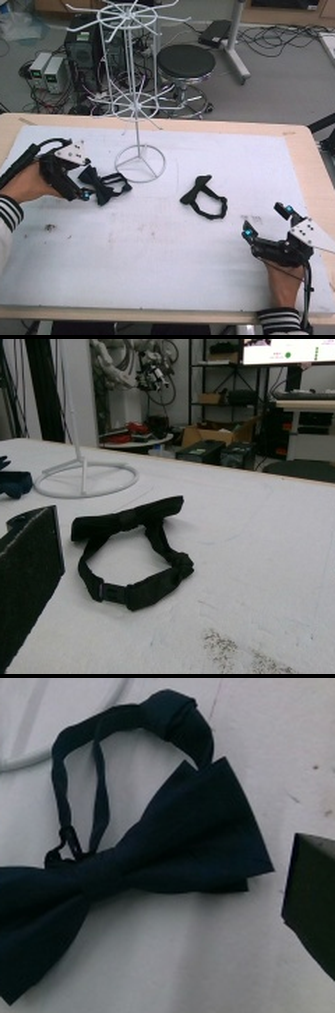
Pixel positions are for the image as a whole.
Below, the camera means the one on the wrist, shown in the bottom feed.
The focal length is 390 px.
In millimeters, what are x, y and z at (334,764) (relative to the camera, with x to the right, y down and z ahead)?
(67, -34, 173)

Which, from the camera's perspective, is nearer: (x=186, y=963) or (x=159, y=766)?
(x=186, y=963)

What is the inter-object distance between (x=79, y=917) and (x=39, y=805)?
0.192 feet

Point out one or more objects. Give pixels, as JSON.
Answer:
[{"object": "dark blue bow tie", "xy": [136, 867]}]

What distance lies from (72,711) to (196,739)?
6.6cm

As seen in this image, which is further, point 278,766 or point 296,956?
point 278,766

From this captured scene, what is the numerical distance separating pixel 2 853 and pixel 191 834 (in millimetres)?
85

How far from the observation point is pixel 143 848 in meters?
0.14

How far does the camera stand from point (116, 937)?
154 millimetres

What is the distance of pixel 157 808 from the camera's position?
13.8cm

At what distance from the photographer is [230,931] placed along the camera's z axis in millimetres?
154

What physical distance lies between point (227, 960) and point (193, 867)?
37 mm

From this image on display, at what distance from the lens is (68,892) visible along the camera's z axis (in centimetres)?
14.0

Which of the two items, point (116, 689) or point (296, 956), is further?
point (116, 689)

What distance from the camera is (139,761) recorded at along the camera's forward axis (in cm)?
17.6

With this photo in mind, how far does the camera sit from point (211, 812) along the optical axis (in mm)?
141

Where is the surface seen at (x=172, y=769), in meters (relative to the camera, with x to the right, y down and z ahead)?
(0.001, -0.034, 0.175)

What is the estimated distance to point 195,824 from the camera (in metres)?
0.14
